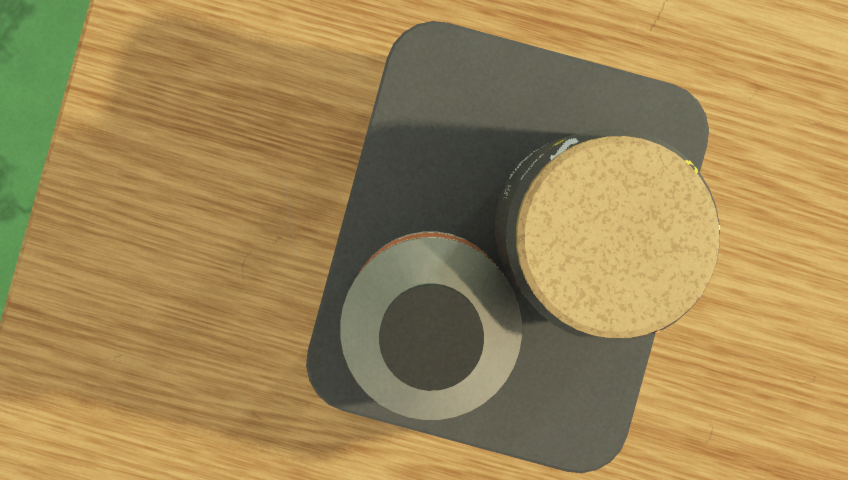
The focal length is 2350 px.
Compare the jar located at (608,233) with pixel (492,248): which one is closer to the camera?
The jar located at (608,233).
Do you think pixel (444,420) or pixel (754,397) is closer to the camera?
Pixel (444,420).
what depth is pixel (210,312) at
39.7 inches.
